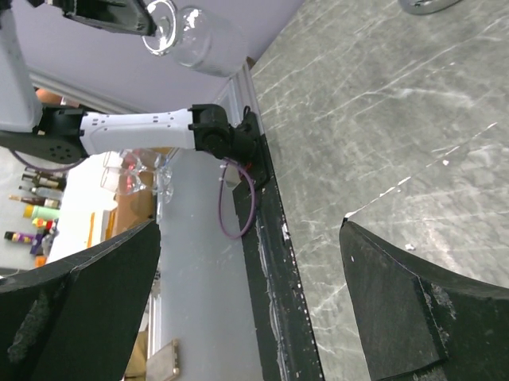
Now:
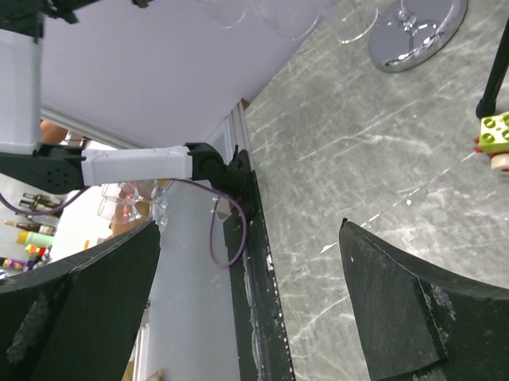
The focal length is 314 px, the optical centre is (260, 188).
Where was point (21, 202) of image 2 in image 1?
[24, 176]
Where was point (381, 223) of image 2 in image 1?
[412, 187]
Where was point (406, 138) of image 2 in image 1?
[442, 90]
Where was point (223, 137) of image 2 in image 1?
[228, 100]
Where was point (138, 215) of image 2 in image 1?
[143, 186]
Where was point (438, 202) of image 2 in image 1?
[482, 161]
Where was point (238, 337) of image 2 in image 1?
[255, 309]
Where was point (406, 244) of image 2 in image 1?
[442, 210]
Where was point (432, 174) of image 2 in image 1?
[474, 129]
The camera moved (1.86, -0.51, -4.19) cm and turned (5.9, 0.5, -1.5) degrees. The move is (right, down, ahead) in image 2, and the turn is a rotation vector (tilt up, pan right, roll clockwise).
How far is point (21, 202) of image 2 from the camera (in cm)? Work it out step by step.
Match in image 1: (24, 176)
Lens distortion: small
With the camera's turn undone = (24, 176) rotated by (-5.9, -0.5, 1.5) degrees = (20, 202)
Shift in x = 20 - 21 = -1 px, too small to triangulate
Depth by eye ≈ 249.9 cm
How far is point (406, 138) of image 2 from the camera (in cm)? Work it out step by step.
Match in image 1: (442, 90)
Lens distortion: small
With the camera's turn undone = (442, 90) rotated by (-5.9, -0.5, 1.5) degrees = (436, 129)
Shift in x = 436 - 406 = 30 px
Pixels from centre = 436 - 260 = 176 px
Depth = (focal length × move right - pixels from centre × move ahead) / shift = (314 × 1.86 - 176 × (-4.19)) / 30 = (584.04 - (-737.44)) / 30 = 1321.48 / 30 = 44.0 cm
